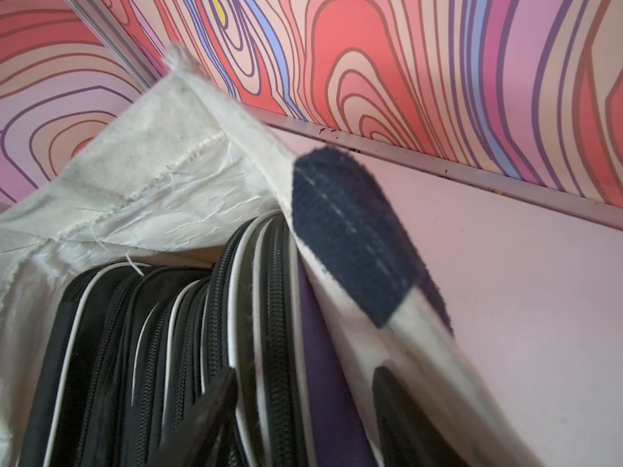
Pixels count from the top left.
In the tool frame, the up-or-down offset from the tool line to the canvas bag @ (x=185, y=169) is six centimetres up.
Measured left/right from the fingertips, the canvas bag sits six centimetres left.
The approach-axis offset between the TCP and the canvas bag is seven centimetres.
